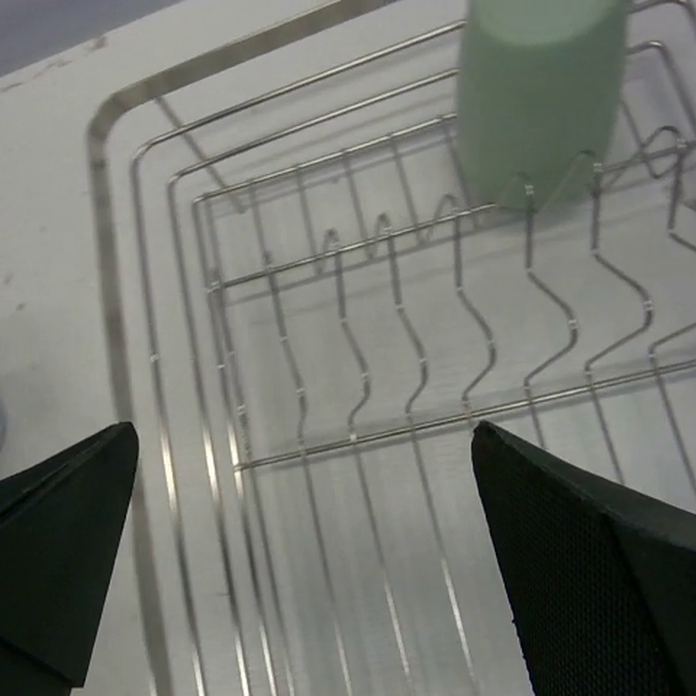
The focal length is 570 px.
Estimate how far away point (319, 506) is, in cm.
32.9
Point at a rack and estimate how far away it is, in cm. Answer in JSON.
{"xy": [344, 311], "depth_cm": 34.7}
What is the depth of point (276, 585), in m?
0.33
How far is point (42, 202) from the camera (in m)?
0.43
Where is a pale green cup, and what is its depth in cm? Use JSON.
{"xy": [544, 61], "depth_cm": 21.5}
